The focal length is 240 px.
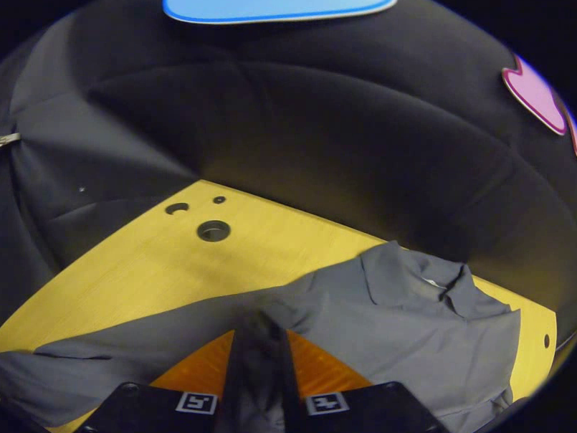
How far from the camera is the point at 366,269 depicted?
0.306m

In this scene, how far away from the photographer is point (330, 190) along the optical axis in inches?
13.44

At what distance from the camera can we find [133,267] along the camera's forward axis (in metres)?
0.250

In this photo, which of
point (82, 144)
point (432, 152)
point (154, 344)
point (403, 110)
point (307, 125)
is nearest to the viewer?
point (154, 344)

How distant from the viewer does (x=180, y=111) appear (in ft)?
0.984

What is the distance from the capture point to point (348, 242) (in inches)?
14.46

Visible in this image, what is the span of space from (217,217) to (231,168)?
4.01 inches

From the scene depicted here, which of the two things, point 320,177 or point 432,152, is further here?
point 320,177

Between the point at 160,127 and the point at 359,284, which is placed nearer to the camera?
the point at 359,284

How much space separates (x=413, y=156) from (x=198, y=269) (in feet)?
1.018

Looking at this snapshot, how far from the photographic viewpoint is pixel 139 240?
0.294m

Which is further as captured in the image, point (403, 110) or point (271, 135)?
point (271, 135)

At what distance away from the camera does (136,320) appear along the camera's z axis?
0.603ft

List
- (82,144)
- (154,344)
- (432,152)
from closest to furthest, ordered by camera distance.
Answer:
1. (154,344)
2. (432,152)
3. (82,144)

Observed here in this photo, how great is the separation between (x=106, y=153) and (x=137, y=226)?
0.658 feet

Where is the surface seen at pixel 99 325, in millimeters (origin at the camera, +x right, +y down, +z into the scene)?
(-212, 137, 167)

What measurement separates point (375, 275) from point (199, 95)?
37.8cm

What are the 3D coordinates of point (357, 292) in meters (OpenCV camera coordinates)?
(0.090, 0.107, 0.268)

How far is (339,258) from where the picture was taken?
13.15 inches

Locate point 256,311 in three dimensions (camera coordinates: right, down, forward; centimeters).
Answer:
(-3.2, 11.4, 22.3)

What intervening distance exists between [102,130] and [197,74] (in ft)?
0.823

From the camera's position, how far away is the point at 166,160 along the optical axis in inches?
16.00

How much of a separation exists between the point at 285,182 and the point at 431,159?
0.223 metres
